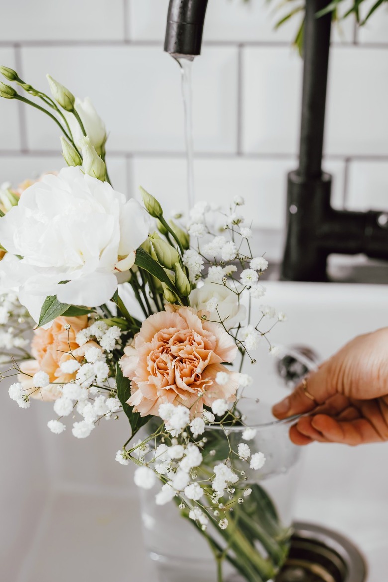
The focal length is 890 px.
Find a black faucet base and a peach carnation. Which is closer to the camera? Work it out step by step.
Black faucet base: pixel (305, 228), depth ≈ 78.4 cm
Peach carnation: pixel (178, 362), depth ≈ 50.6 cm
Depths: 50.6 < 78.4
Closer: peach carnation
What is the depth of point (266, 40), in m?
0.821
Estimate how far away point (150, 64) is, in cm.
83.6
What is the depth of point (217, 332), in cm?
51.5
